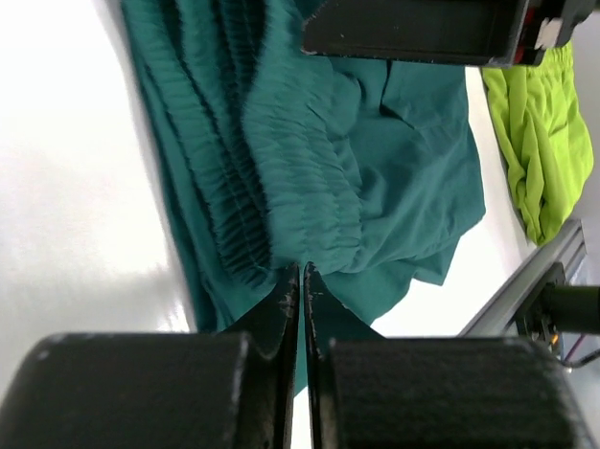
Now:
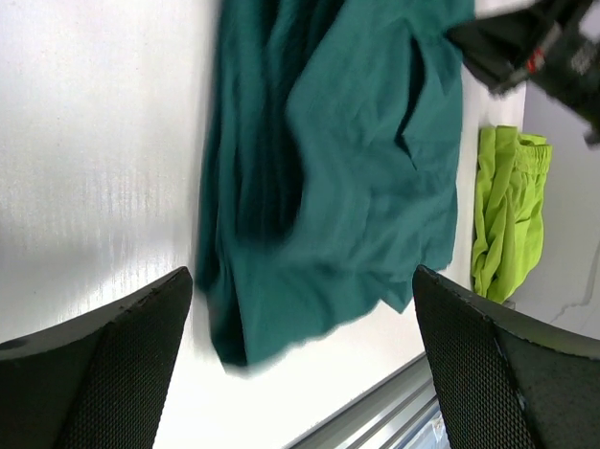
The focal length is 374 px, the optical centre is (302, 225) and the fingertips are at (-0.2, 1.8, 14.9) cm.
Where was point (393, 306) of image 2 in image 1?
[430, 281]
